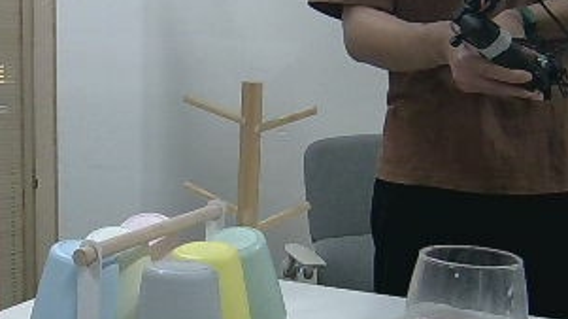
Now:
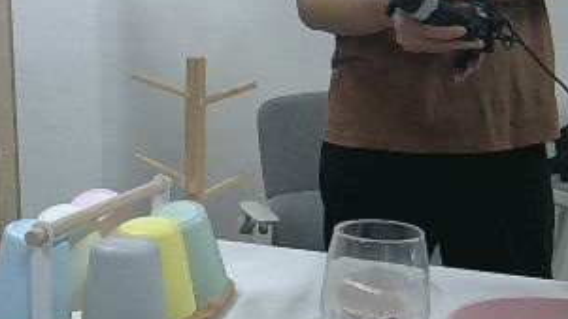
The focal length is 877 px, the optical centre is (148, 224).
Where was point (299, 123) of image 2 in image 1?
[346, 165]
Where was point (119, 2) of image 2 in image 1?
[163, 41]
